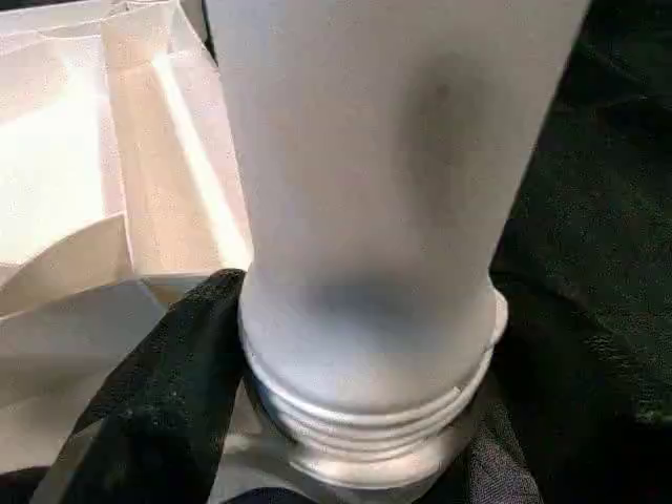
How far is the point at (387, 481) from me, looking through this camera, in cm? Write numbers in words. seven centimetres
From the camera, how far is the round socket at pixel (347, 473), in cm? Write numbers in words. seven centimetres
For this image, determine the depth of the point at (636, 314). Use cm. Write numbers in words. fifteen centimetres
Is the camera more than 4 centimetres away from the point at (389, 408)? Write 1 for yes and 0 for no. 1
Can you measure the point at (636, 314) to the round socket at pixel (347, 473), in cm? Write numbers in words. fourteen centimetres
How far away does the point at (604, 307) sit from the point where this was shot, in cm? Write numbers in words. sixteen centimetres
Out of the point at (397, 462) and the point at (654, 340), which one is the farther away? the point at (654, 340)
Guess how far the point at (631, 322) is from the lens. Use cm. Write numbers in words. fifteen centimetres
